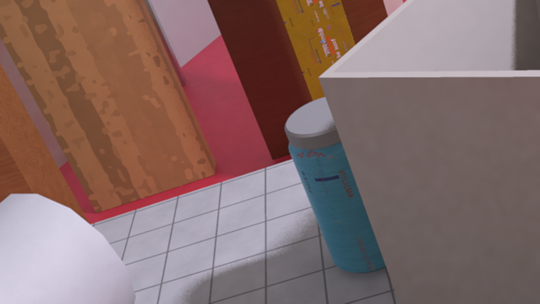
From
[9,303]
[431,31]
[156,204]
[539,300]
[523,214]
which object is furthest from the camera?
[156,204]

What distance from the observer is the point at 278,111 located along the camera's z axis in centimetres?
252.8

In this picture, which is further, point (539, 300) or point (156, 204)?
point (156, 204)

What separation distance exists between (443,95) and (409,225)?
0.117 metres

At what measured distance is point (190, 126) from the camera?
8.470 feet

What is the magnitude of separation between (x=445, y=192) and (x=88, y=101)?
2.176 metres

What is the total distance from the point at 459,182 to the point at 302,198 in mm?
353

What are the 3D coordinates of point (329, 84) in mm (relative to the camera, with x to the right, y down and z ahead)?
(38, -43, 498)

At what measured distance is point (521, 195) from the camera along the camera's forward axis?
45.1 centimetres

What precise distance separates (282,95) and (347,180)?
6.205 ft

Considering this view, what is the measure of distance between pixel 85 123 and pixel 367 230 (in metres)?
2.057

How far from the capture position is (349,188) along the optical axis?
62.5 cm

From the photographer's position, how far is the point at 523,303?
0.501 meters

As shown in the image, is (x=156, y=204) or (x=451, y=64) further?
(x=156, y=204)

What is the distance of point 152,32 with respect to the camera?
245.6 cm

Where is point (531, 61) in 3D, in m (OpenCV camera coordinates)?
(0.239, -0.083, 0.705)

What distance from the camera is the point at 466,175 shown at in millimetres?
469

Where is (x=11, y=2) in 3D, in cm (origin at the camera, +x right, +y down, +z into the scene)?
(-79.6, -46.2, 238.2)

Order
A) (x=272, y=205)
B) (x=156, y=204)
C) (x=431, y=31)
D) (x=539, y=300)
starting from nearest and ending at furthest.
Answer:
(x=539, y=300), (x=431, y=31), (x=272, y=205), (x=156, y=204)

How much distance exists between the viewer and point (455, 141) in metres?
0.458

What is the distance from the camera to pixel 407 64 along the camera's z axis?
0.561 metres

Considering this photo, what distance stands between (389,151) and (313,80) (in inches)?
64.49
